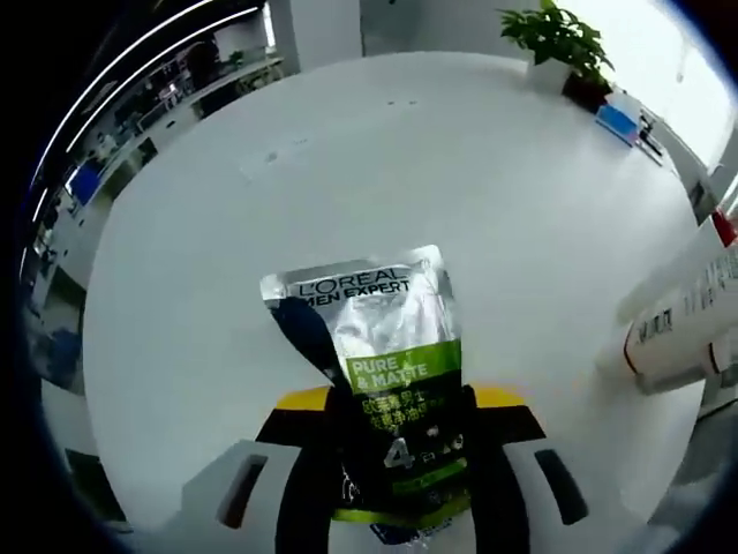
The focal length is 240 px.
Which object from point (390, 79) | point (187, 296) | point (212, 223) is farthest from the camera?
point (390, 79)

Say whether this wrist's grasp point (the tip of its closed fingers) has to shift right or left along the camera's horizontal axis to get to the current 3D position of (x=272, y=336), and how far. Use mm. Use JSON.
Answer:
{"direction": "left", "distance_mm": 74}

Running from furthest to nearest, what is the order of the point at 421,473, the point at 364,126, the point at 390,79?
the point at 390,79 > the point at 364,126 > the point at 421,473

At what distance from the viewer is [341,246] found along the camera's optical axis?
171 mm

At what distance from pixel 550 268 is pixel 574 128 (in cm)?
41.9

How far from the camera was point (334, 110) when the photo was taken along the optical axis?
0.977 feet

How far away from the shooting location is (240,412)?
116 mm

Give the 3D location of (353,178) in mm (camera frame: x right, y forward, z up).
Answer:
(-36, 207, 97)

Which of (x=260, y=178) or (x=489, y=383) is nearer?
(x=489, y=383)

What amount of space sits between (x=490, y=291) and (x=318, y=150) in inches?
9.06

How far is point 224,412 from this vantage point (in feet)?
0.378

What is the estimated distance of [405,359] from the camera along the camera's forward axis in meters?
0.101

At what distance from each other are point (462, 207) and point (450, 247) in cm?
4.5

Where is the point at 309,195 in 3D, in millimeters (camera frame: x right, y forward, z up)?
(-74, 199, 79)

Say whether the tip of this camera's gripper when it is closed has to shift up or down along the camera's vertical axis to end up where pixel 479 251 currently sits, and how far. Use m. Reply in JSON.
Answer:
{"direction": "up", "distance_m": 0.074}

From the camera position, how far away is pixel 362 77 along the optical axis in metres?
0.405

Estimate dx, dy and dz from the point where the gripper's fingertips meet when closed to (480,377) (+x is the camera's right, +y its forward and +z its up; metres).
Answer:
(0.052, 0.003, -0.003)

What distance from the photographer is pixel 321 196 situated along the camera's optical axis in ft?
0.647

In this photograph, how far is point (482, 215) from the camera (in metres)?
0.183

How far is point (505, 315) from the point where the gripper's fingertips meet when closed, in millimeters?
83

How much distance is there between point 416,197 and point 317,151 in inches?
5.37

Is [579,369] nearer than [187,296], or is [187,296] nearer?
[579,369]

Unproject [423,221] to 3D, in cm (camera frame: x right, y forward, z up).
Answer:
(2.3, 18.0, 4.8)

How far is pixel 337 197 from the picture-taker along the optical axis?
195 millimetres

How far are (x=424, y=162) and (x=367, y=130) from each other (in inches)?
3.87

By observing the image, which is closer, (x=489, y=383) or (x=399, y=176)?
(x=489, y=383)

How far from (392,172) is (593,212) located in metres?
0.221
